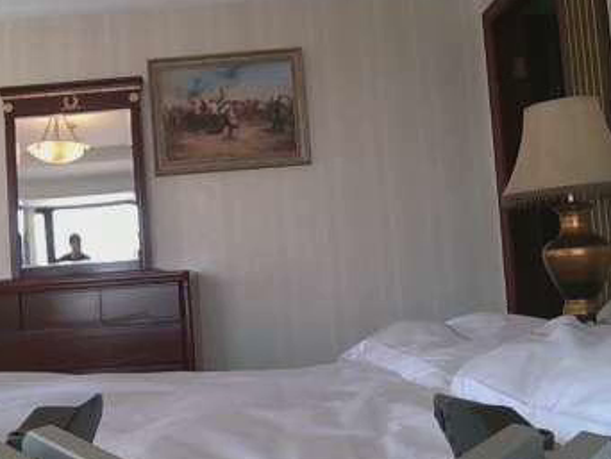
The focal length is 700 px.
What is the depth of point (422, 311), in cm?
350.7
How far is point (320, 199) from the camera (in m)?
3.552
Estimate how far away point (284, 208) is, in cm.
355.2
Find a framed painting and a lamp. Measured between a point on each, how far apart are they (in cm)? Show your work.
Framed painting: pixel (231, 109), depth ≈ 357.3 cm
Lamp: pixel (572, 163), depth ≈ 215.2 cm
Offset in the image plane ≈ 115.2 cm
Depth offset = 357.3 - 215.2 = 142.1 cm
Distance = sqrt(offset in the image plane^2 + depth offset^2) = sqrt(115.2^2 + 142.1^2) = 182.9 cm
